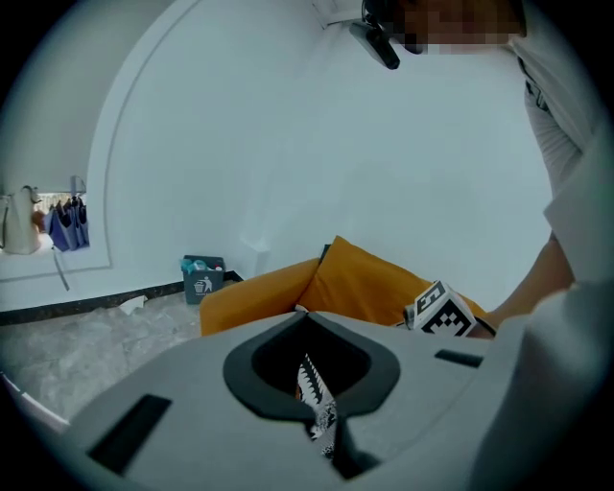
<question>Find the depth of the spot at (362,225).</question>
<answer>80.0 cm</answer>
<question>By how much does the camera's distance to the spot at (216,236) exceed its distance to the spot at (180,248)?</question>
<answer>20.4 cm</answer>
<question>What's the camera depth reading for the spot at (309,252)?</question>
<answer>97.3 cm</answer>
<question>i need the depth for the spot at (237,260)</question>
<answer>119.4 cm</answer>
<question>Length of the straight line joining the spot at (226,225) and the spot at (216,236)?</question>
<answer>11.5 cm</answer>
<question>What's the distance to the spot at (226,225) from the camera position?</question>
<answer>103.9 cm</answer>
